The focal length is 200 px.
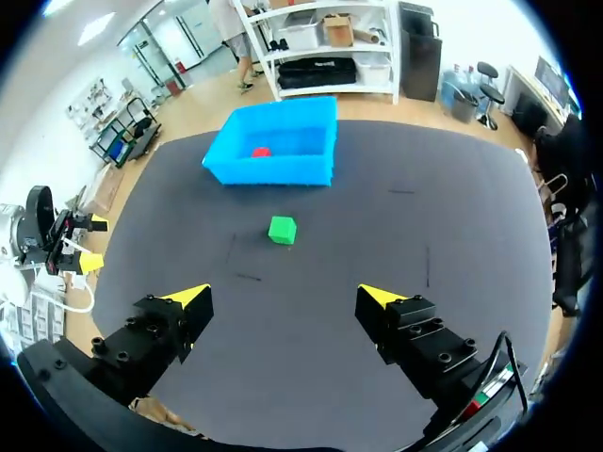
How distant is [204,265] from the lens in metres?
0.32

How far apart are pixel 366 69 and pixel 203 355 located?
187.3cm

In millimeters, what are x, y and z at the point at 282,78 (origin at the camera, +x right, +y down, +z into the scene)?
(-79, -1273, 1474)

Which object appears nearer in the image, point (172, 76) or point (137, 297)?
point (137, 297)

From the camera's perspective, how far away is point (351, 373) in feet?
0.62

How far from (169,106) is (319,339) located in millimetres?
4169

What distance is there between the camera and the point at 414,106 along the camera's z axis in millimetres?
1300

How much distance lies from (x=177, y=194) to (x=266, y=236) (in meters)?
0.27

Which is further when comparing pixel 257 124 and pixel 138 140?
pixel 138 140

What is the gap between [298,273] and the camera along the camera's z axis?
0.27 metres

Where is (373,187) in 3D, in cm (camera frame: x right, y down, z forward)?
(13.2, -5.1, 29.8)

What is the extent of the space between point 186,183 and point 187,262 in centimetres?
20.4

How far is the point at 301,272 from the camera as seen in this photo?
270mm

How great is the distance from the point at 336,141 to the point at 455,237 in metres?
0.28

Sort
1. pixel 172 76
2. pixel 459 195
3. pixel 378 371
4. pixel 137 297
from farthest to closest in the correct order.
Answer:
pixel 172 76
pixel 137 297
pixel 459 195
pixel 378 371

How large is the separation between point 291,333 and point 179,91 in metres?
4.41

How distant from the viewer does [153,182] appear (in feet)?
1.58

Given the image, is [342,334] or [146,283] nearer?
[342,334]

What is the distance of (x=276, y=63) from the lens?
1.53 metres

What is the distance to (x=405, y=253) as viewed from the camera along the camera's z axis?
0.24m

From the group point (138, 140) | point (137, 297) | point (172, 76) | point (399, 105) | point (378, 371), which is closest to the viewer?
point (378, 371)

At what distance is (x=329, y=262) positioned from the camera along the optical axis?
266 millimetres

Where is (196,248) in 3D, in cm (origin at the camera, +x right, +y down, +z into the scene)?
(-17.3, 5.2, 33.5)
